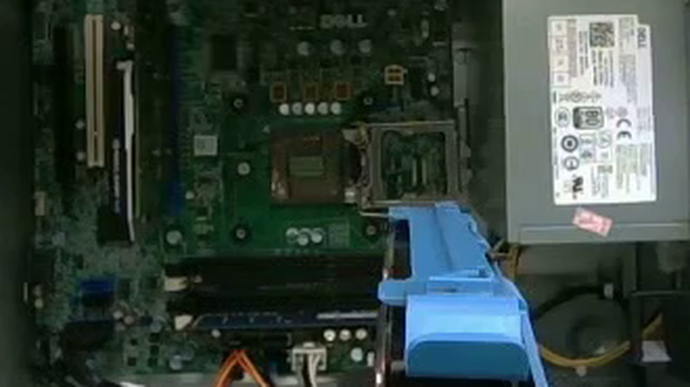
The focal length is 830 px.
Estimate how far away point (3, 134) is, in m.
0.435
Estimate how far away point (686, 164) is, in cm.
34.1
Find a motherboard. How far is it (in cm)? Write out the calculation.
Location: (237, 124)
Edge pixels: (36, 161), (461, 161)
Apparent size = 461 - 36 = 425 px
True size ≈ 24.2 cm
Depth = focal length × true size / apparent size = 830 × 24.2 / 425 = 47.3 cm
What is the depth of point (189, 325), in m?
0.453
